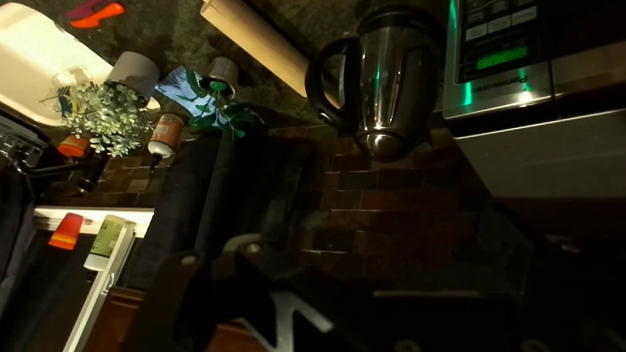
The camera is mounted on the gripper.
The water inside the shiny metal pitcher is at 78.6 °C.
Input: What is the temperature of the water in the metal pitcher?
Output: 78.6 °C
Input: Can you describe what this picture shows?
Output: It shows a dimly lit kitchen counter seen at an odd angle, with a shiny metal kettle or pitcher, an appliance with a glowing green display, some plants, a white tray and a brick-patterned surface, with dark gripper parts at the bottom.
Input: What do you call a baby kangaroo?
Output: A joey
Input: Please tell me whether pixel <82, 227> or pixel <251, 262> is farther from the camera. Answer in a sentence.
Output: Of pixel <82, 227> and pixel <251, 262>, the one farther from the camera is pixel <82, 227>.
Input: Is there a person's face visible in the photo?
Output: No, there isn't.
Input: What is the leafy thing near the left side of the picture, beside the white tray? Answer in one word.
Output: Plant
